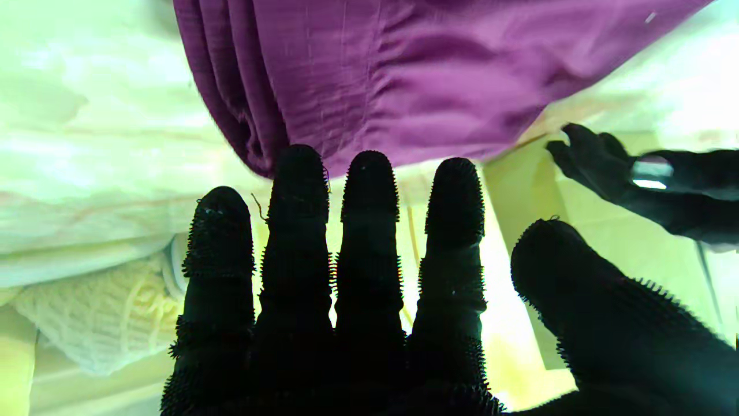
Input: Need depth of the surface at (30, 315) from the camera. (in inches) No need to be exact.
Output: The camera is 17in from the surface at (30, 315).
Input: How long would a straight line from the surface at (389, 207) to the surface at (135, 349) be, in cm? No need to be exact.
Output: It's about 53cm.
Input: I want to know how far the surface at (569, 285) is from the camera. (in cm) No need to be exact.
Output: Around 7cm.
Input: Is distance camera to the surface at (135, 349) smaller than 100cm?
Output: Yes.
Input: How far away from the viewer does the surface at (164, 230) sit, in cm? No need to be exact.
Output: Its depth is about 47cm.
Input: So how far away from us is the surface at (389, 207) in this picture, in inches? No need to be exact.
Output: It's 4in away.
